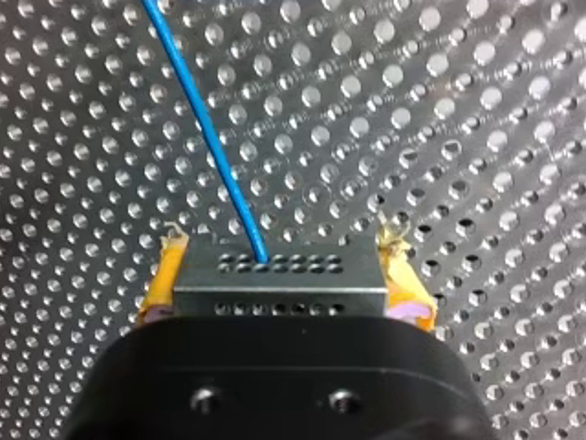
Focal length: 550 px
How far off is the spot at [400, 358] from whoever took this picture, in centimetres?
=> Looks like 8.3 centimetres.
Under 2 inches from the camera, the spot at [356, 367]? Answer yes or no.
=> No.
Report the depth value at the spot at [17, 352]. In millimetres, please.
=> Approximately 398 millimetres.
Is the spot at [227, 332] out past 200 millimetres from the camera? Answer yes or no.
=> No.
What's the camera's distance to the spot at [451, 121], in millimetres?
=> I'd estimate 258 millimetres.
